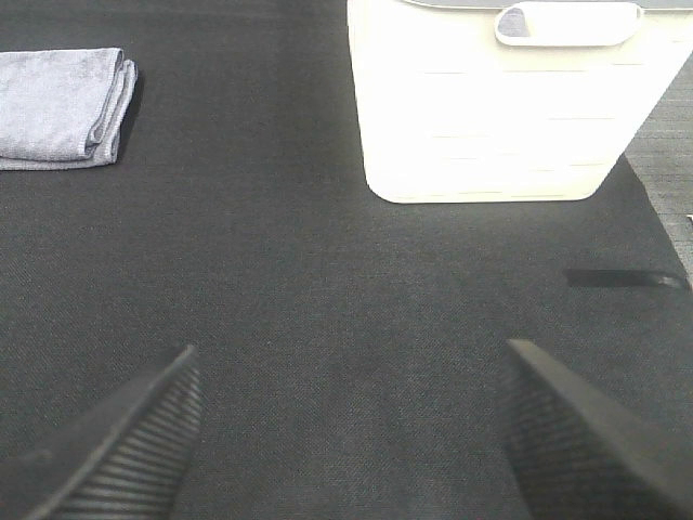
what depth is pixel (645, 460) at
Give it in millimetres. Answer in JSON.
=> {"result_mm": 75}
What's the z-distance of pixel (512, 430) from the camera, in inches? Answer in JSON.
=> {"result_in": 4.4}
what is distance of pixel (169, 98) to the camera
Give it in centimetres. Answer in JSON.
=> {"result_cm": 57.1}
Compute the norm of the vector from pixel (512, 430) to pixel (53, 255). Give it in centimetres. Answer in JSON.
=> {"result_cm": 42.2}
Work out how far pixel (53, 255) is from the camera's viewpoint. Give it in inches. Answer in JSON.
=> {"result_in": 17.2}
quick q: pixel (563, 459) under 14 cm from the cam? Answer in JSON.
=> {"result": true}
